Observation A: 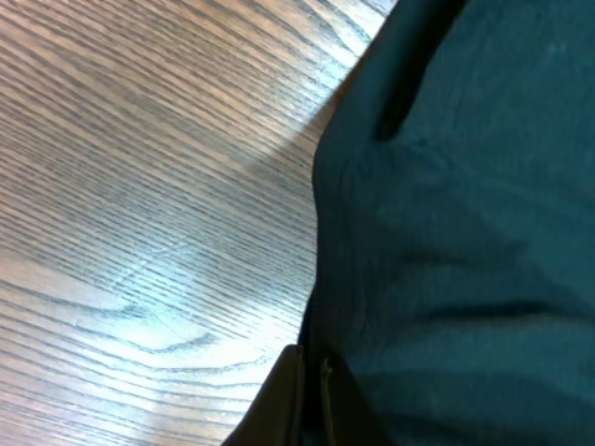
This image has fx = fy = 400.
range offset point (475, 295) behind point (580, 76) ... 3 cm
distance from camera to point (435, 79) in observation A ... 17 cm
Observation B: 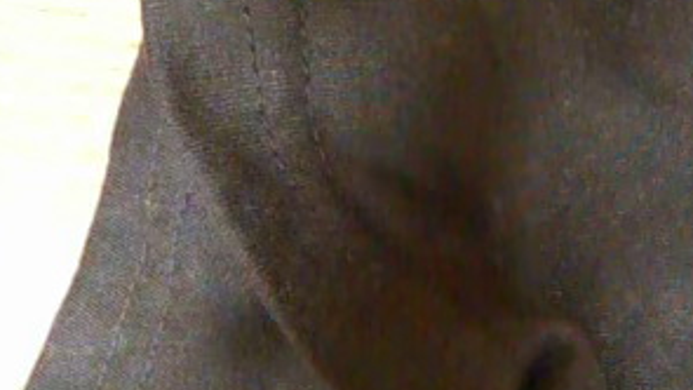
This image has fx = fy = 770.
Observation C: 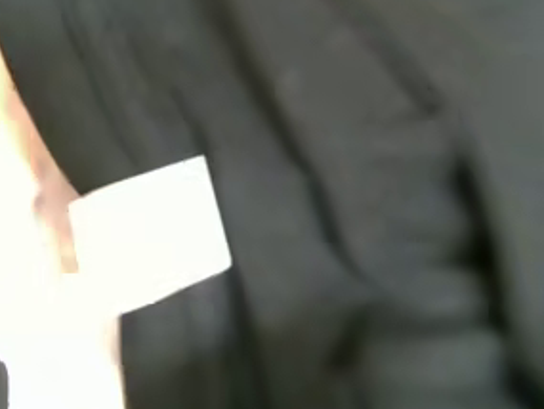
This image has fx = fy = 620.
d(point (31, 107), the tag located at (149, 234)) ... 4 cm
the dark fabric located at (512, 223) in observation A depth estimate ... 18 cm
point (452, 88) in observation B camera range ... 11 cm
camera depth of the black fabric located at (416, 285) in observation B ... 11 cm
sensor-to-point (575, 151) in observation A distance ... 18 cm
